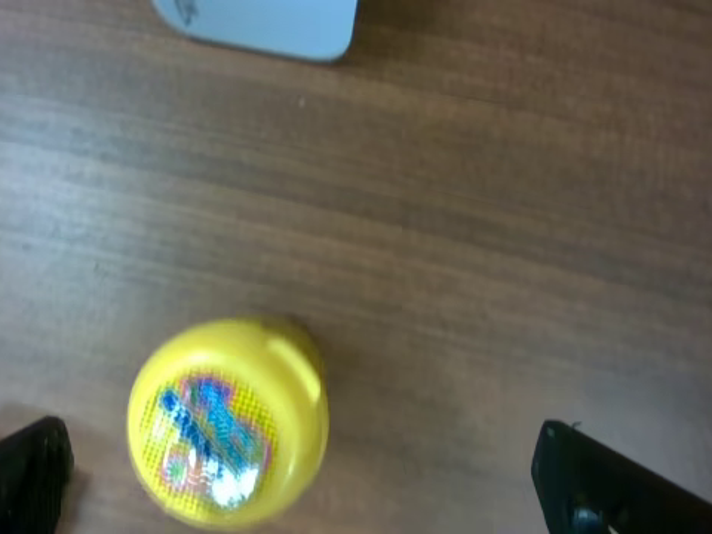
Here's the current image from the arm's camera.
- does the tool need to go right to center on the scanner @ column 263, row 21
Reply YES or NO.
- NO
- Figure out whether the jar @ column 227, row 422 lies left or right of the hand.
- left
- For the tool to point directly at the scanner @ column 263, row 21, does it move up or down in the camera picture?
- up
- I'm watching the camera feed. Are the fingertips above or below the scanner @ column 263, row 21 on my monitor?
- below
